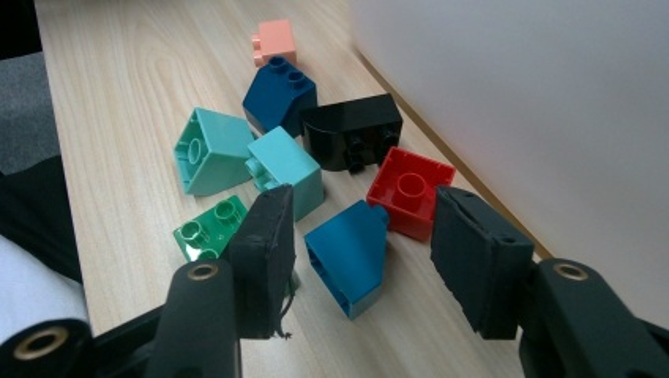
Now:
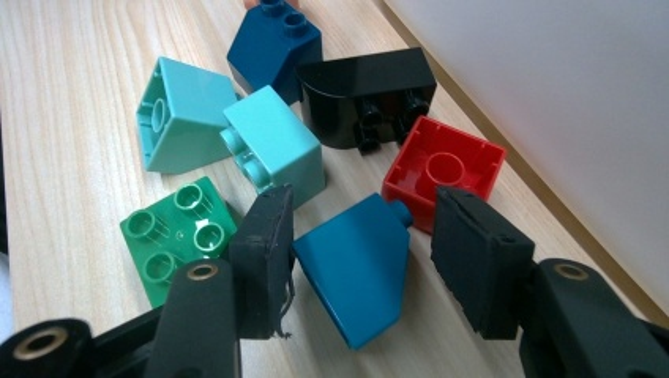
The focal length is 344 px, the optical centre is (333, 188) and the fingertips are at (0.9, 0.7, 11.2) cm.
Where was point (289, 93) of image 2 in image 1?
[294, 131]
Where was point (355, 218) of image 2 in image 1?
[348, 217]
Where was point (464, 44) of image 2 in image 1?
[422, 90]
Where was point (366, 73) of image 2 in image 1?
[351, 113]
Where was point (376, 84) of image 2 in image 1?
[359, 121]
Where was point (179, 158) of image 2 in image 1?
[210, 183]
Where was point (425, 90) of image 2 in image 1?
[395, 125]
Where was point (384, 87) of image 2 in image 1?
[364, 124]
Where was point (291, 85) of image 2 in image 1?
[295, 125]
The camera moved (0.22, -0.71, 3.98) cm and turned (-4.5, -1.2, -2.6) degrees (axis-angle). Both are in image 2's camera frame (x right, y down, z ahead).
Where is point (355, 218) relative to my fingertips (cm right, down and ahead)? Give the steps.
Same point in image 1: (348, 217)
Lens distortion: small
Without the rotation = (348, 217) rotated by (4.5, 1.2, 2.6) degrees = (354, 191)
Parallax in y = 191 - 218 = -27 px
Pixels from centre = 191 - 188 = 3 px
Depth = (focal length * move down - pixels from centre * move ahead) / parallax = (344 * (-0.71) - 3 * 3.98) / (-27) = (-244.24 - 11.94) / (-27) = -256.18 / (-27) = 9.5 cm
Right of the camera = (x - centre x) * depth / focal length = (355 - 333) * 9.5 / 344 = 0.6 cm
Down from the camera = (y - centre y) * depth / focal length = (218 - 188) * 9.5 / 344 = 0.8 cm
Offset = (right, down, depth) - fingertips = (0.6, 0.8, 9.5) - (0.9, 0.7, 11.2) = (-0.3, 0.1, -1.7) cm
Between the fingers? yes
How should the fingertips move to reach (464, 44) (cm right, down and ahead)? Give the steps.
Same point in image 1: (422, 90)
Lens distortion: small
Without the rotation = (422, 90) rotated by (4.5, 1.2, 2.6) degrees = (437, 64)
Parallax in x = 437 - 464 = -27 px
Pixels from centre = 437 - 333 = 104 px
Depth = (focal length * move right - pixels from centre * move ahead) / parallax = (344 * 0.22 - 104 * 3.98) / (-27) = (75.68 - 413.92) / (-27) = -338.24 / (-27) = 12.5 cm
Right of the camera = (x - centre x) * depth / focal length = (464 - 333) * 12.5 / 344 = 4.8 cm
Down from the camera = (y - centre y) * depth / focal length = (44 - 188) * 12.5 / 344 = -5.2 cm
Offset = (right, down, depth) - fingertips = (4.8, -5.2, 12.5) - (0.9, 0.7, 11.2) = (3.9, -5.9, 1.3) cm
Between the fingers? no
